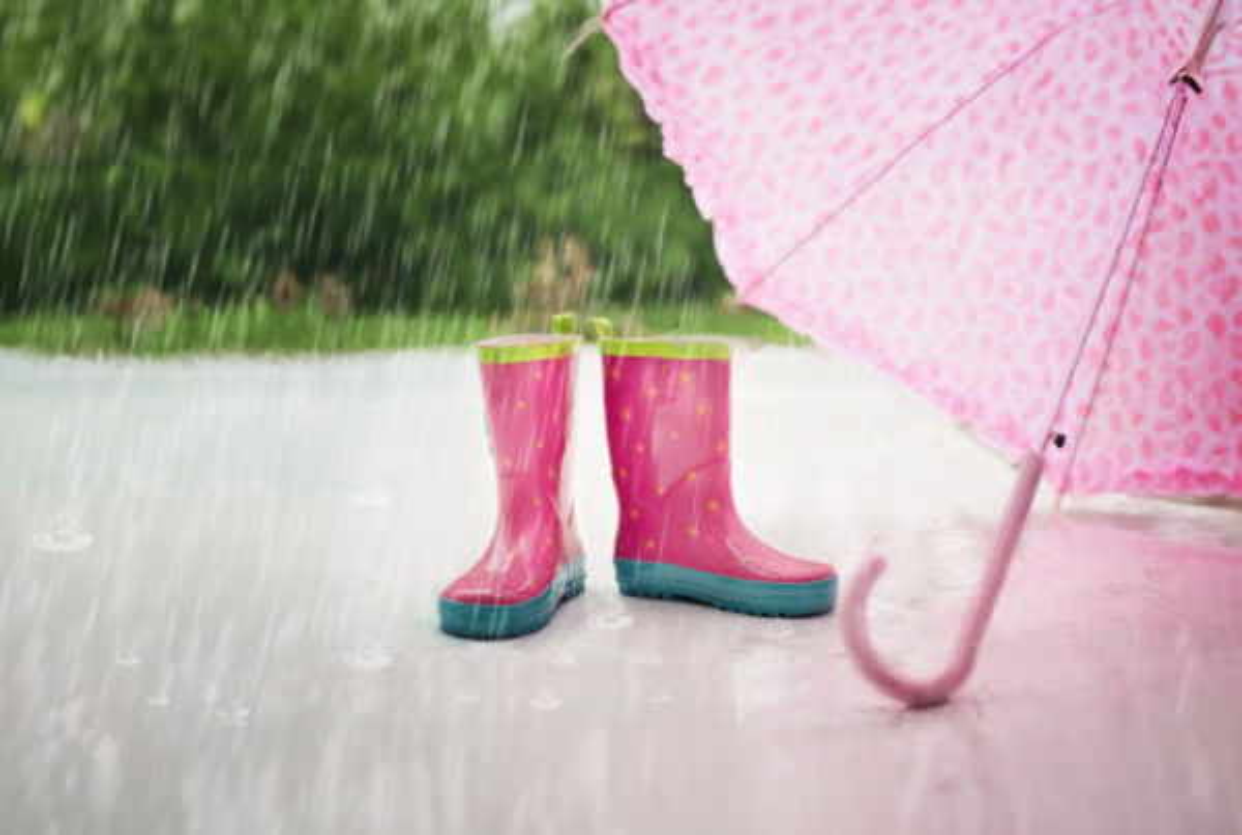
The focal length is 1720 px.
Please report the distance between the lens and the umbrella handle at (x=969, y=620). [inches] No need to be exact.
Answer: 43
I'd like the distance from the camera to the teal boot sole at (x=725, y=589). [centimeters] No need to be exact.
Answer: 130
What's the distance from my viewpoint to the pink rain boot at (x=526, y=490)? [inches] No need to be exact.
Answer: 50
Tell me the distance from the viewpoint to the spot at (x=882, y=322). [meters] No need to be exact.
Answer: 1.27
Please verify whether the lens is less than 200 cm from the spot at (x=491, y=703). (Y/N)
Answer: Y.
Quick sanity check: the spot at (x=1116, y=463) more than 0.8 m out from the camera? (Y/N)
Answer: Y.
